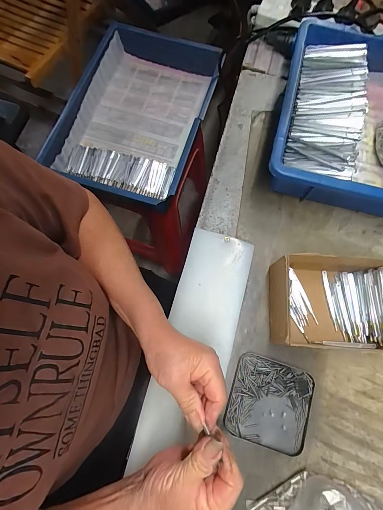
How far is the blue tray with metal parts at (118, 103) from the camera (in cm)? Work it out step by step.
Edges: (160, 35), (100, 190)
True size ≈ 37.2 cm
Size in the image = sqrt((160 - 100)^2 + (190 - 35)^2) = 166 px
Focal length ≈ 270 px
Distance = focal length * true size / size in the image = 270 * 37.2 / 166 = 60.5 cm
